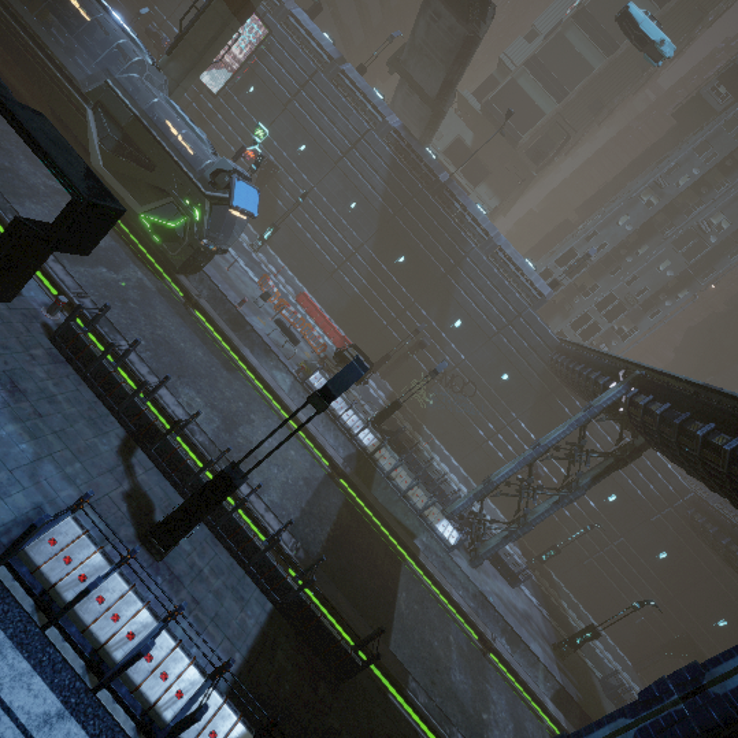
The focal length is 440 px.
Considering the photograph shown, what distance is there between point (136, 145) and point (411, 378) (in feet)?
78.8

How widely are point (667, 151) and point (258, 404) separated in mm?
59161

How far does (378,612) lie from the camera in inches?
614

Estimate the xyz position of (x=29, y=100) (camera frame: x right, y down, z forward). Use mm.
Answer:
(-15558, -12299, 19289)

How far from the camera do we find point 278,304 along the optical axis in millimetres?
24945

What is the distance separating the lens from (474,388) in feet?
113

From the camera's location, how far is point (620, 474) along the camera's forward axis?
33.6 metres

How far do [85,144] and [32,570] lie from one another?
18.4 m

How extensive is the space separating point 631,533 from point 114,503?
122 ft

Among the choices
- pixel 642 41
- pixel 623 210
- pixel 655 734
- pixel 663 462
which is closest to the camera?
pixel 655 734

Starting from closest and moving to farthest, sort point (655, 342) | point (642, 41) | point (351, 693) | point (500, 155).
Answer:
point (351, 693)
point (642, 41)
point (500, 155)
point (655, 342)

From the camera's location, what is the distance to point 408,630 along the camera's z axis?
16338 mm

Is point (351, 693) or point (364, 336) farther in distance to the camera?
point (364, 336)

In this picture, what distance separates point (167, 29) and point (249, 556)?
136 feet

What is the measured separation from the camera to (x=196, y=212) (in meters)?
17.7

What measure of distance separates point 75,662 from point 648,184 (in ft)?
172

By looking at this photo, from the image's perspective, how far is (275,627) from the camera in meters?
10.1

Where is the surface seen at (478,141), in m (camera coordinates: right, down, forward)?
(12.37, -25.90, 49.32)

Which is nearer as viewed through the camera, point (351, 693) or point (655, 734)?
point (655, 734)

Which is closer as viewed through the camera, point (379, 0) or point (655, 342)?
point (379, 0)

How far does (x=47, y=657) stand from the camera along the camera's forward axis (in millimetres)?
6422

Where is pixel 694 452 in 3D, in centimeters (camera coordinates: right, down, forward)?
(1007, 256, 1392)

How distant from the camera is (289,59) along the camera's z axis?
3266 centimetres
